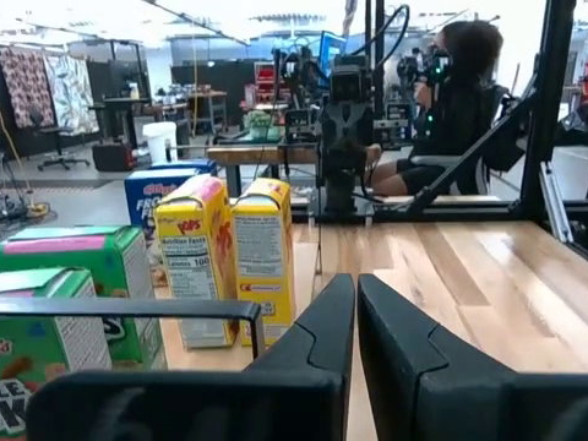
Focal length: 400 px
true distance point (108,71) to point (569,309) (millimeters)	5422
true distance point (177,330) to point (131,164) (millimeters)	5132
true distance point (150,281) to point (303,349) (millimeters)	231
